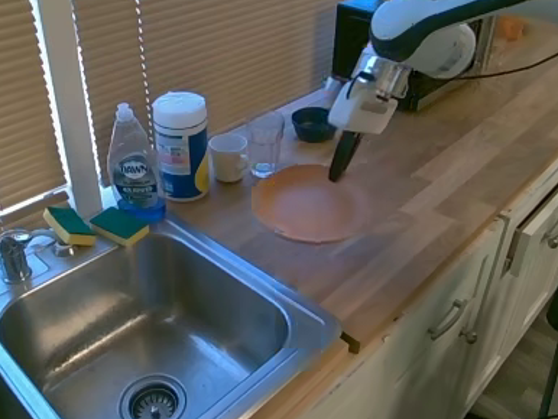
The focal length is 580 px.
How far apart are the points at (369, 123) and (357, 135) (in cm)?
2.8
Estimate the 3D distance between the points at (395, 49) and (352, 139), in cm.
21.4
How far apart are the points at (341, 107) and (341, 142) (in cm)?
10.3
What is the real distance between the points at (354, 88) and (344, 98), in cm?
2.3
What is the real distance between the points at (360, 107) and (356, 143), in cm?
10.0
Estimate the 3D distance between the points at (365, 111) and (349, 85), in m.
0.063
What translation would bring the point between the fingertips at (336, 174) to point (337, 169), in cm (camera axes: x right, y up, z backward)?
0.0, 0.8, 1.2
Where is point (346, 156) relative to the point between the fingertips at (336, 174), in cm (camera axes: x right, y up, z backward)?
1.3, 3.1, 2.6
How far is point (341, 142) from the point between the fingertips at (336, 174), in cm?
6.3
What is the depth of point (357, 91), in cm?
93.3
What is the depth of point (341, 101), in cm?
94.2
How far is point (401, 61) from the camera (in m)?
0.873
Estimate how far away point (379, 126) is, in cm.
106.9
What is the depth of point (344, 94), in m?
0.942
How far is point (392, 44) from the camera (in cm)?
83.9
